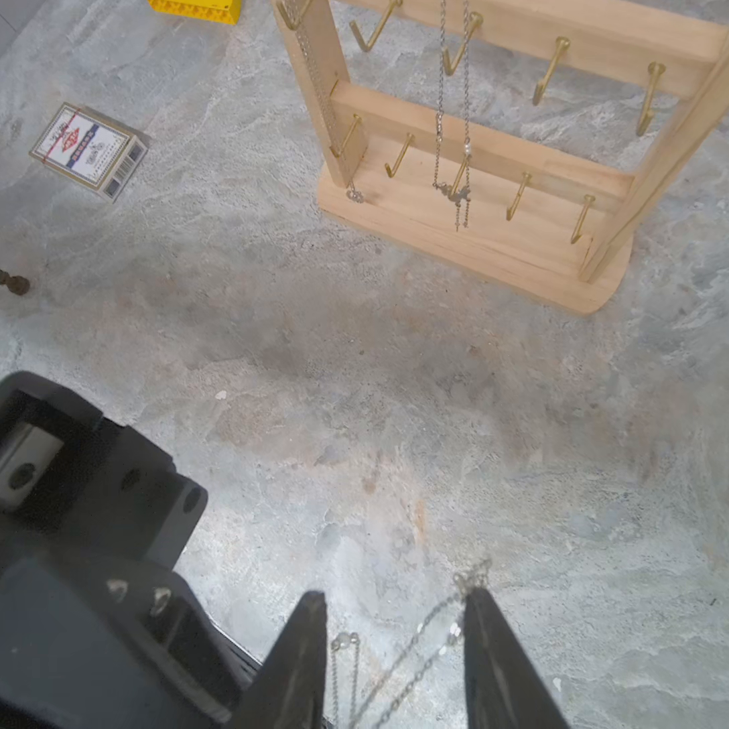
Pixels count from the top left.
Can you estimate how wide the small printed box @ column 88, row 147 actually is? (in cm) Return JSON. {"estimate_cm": 6.2}
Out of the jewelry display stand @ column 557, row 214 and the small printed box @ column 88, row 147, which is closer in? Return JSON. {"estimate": "jewelry display stand"}
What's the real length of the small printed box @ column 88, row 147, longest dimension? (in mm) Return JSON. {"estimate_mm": 94}
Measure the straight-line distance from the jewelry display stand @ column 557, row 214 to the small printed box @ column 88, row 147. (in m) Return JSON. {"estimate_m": 0.426}
